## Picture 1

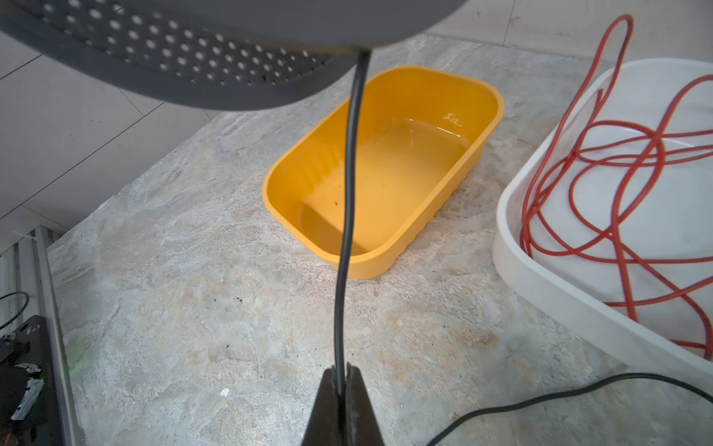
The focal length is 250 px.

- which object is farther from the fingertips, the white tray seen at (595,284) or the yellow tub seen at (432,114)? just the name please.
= yellow tub
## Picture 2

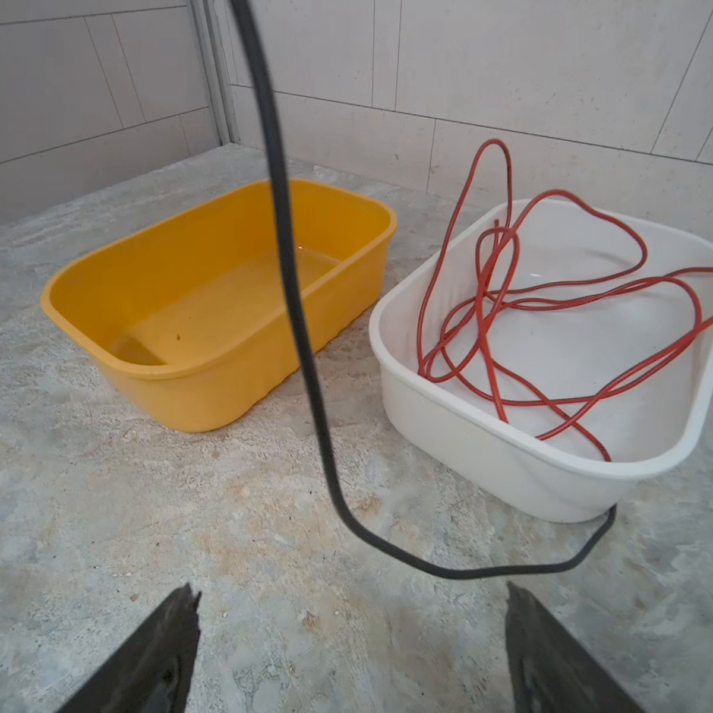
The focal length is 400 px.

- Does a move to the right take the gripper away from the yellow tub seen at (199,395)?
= yes
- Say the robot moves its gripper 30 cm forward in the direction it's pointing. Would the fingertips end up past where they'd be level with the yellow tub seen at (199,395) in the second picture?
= yes
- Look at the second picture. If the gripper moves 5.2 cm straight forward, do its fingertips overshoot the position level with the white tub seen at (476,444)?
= no
